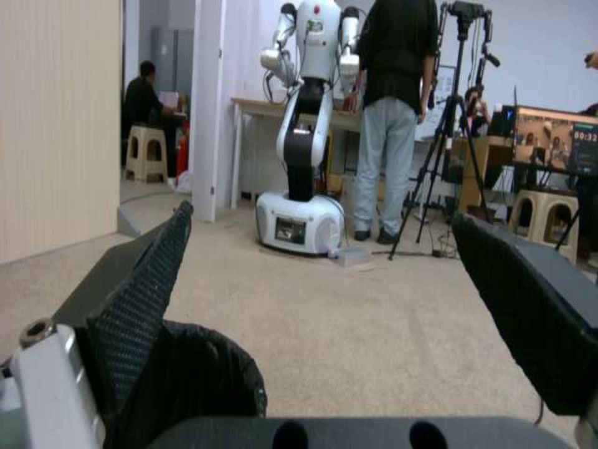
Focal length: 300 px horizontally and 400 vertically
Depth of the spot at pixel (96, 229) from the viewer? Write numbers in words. Five feet.
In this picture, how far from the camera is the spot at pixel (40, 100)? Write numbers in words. Four feet.
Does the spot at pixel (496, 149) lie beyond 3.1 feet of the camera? Yep.
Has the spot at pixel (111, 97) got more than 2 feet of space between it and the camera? Yep.
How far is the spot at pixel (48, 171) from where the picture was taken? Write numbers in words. Four feet.
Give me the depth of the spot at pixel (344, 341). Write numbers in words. Three feet.
